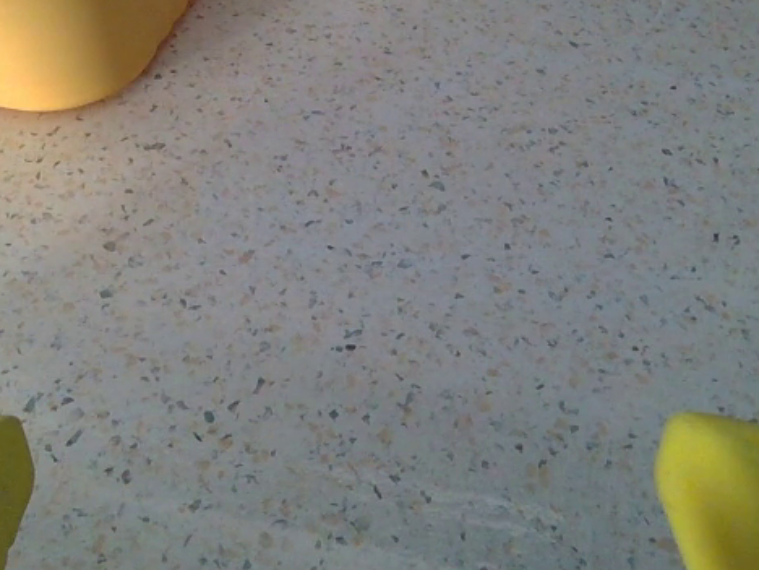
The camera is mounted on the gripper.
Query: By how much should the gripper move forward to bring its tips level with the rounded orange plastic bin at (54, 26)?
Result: 13.4 cm
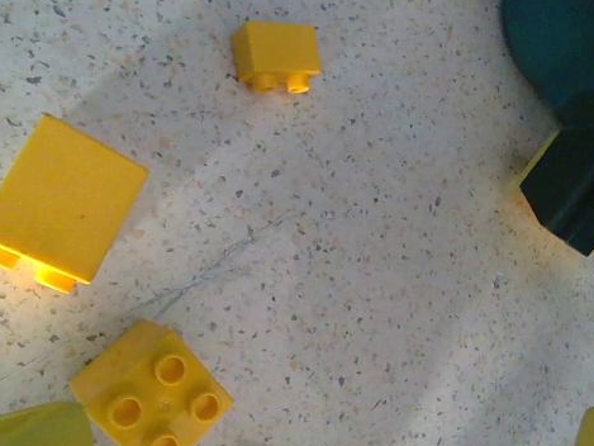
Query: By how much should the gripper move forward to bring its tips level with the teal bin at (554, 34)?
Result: 21.8 cm
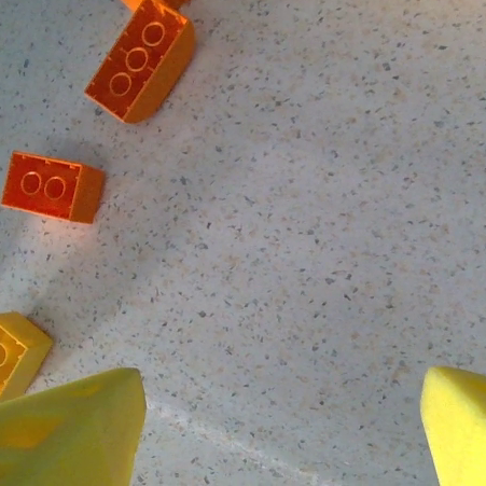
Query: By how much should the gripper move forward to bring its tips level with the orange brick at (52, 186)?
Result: 14.9 cm
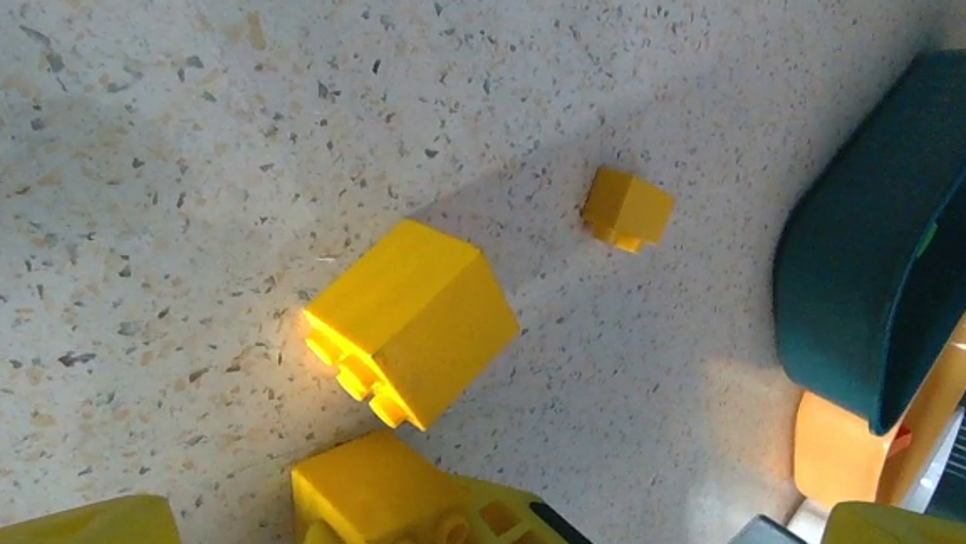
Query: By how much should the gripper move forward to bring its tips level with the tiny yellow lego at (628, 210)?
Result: 14.6 cm
